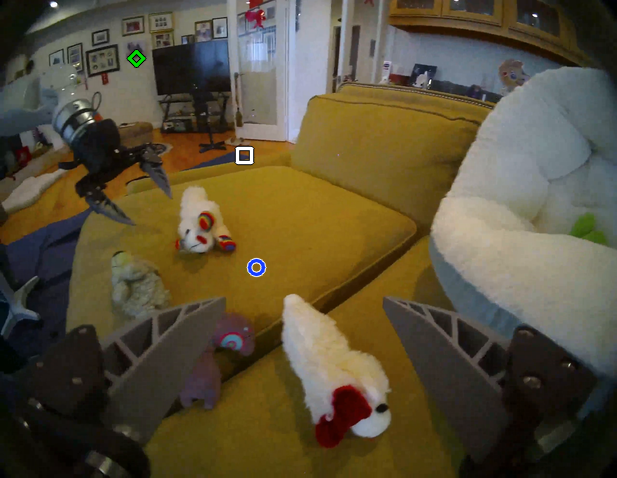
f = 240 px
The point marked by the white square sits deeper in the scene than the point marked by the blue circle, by 2.56 m.
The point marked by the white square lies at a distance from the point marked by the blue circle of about 2.86 m.
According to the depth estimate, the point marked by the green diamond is 3.37 m from the camera.
